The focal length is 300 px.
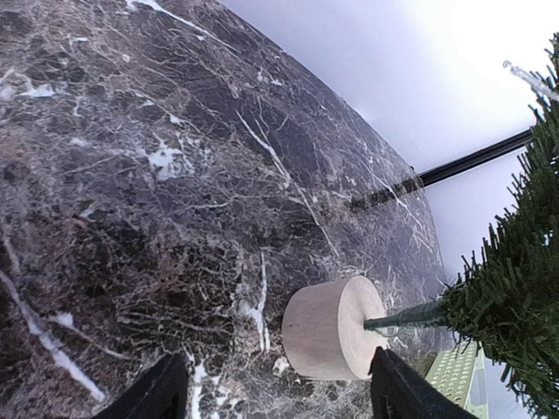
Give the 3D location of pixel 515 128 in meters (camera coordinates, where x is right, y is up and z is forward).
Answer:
(0.642, 0.216, 0.587)

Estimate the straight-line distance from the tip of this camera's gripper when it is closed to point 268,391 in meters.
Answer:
0.107

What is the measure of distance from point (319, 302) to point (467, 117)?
614mm

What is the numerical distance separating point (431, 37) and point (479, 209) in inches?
20.17

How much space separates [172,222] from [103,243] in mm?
45

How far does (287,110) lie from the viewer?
1.032 ft

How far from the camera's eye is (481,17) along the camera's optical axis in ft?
1.066

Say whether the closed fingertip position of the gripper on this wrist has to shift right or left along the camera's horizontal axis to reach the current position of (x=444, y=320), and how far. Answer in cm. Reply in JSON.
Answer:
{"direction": "right", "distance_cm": 10.4}

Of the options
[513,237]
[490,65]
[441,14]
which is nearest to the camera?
[513,237]

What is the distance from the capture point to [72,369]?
0.101 m

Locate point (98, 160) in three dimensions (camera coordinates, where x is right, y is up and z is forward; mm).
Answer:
(-96, 28, 145)

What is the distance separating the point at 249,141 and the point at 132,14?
0.152m

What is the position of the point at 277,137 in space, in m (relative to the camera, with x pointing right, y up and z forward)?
(0.005, 0.070, 0.282)

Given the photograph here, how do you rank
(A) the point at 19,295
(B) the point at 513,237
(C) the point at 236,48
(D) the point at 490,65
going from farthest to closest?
1. (D) the point at 490,65
2. (C) the point at 236,48
3. (B) the point at 513,237
4. (A) the point at 19,295

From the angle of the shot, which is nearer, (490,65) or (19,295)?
(19,295)

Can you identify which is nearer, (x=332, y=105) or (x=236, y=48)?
(x=236, y=48)

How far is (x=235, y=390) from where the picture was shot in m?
0.159

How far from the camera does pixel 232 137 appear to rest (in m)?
0.234

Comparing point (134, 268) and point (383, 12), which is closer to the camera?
point (134, 268)

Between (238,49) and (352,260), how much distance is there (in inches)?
10.14

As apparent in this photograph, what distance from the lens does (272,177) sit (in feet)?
0.836

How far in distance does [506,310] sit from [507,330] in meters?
0.011

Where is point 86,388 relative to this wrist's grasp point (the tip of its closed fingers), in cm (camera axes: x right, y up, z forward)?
(-8.8, -2.7, 1.0)

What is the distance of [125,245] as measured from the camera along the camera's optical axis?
144 millimetres

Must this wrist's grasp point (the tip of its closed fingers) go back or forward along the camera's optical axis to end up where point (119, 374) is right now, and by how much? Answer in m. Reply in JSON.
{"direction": "forward", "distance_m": 0.024}

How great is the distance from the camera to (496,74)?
433mm

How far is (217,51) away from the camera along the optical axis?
0.259 metres
